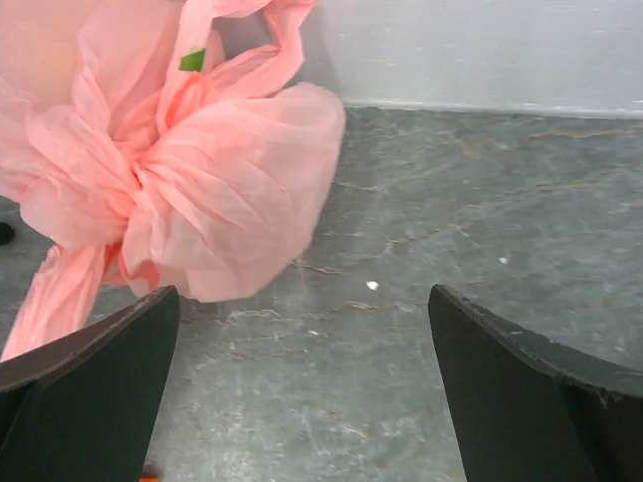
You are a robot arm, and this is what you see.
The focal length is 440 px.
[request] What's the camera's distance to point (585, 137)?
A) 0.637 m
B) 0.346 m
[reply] B
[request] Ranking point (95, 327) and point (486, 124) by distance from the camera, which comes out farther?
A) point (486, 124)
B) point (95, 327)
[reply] A
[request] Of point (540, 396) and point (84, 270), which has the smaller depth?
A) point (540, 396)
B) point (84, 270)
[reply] A
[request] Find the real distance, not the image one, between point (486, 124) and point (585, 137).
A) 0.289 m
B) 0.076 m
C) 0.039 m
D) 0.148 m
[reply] B
